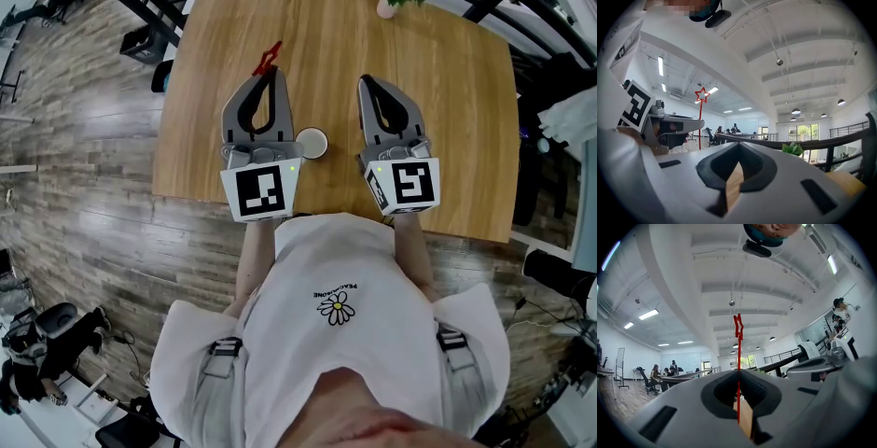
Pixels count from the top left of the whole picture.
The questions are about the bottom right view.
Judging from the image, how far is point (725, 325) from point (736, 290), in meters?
2.64
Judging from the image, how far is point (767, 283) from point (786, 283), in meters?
0.98
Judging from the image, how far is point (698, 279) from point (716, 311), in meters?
1.80
